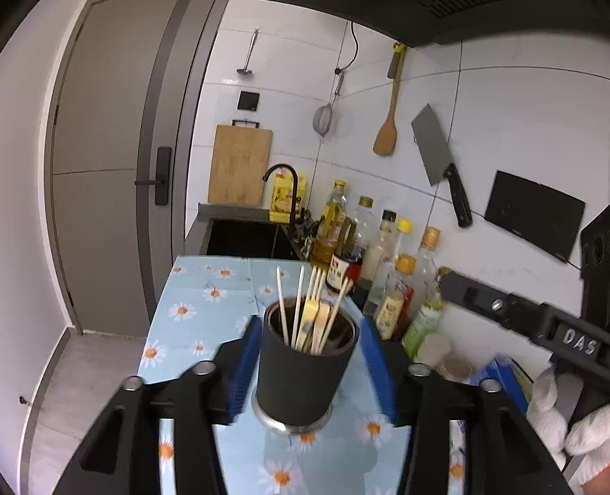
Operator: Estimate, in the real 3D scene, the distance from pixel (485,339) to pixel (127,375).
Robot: 162.1cm
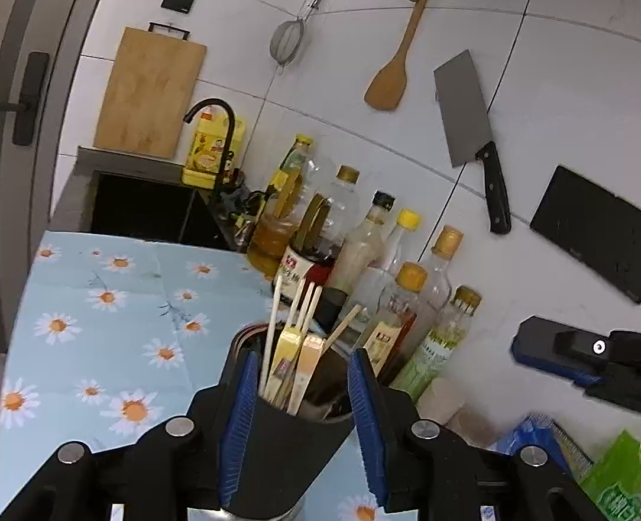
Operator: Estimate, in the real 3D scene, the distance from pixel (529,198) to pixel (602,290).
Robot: 14.9cm
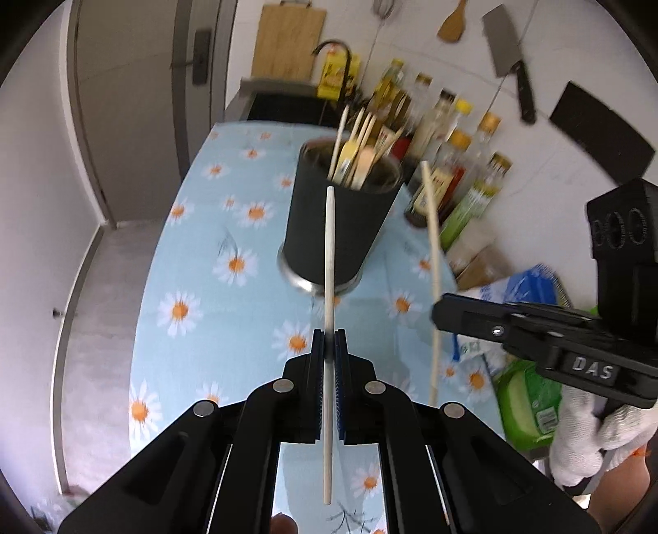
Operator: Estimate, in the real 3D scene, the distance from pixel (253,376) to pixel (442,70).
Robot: 73.3cm
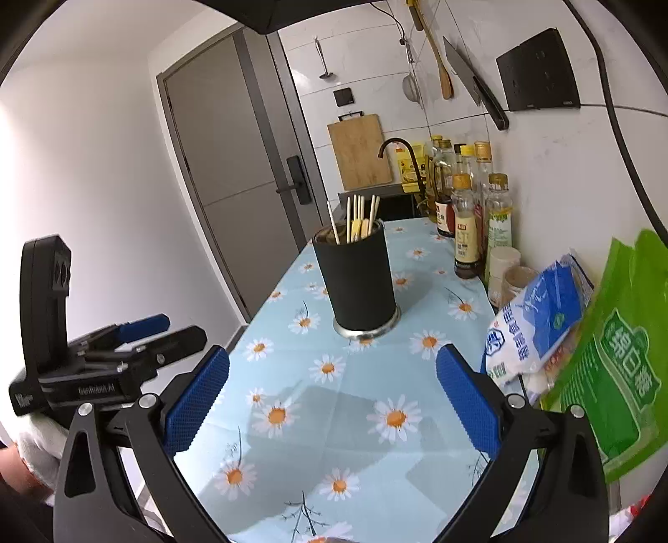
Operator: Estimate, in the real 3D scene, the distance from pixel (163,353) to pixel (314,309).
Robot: 39.4cm
